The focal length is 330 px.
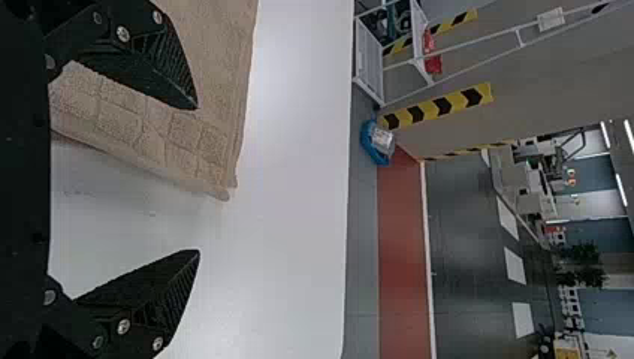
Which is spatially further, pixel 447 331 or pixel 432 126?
pixel 447 331

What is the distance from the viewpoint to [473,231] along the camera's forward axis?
430.7 cm

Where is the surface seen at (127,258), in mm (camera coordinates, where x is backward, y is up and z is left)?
(-236, -59, 142)

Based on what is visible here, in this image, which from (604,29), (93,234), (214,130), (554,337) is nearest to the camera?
(93,234)

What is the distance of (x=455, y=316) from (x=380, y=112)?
2.183m

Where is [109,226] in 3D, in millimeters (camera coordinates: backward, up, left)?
(-231, -35, 152)

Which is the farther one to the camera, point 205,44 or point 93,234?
point 205,44

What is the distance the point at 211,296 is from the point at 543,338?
29.813ft

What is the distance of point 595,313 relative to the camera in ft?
33.904

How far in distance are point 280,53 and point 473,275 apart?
4.198 m

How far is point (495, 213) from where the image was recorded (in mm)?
5776

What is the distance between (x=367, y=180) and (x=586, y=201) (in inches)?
474.05

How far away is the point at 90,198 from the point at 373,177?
7.220 ft

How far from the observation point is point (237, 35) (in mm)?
350

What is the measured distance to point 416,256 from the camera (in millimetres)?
2725

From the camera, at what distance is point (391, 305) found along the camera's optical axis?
223.5 centimetres

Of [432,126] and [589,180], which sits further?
[589,180]

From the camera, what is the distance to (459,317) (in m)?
3.292

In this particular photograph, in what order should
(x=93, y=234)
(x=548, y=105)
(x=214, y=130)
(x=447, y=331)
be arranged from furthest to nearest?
(x=447, y=331), (x=548, y=105), (x=214, y=130), (x=93, y=234)

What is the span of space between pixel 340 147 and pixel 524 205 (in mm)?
8224

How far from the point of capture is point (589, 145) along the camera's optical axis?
33.716 ft

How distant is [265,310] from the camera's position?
32.6 centimetres

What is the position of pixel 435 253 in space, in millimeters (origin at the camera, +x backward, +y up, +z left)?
(-3096, -721, -1089)
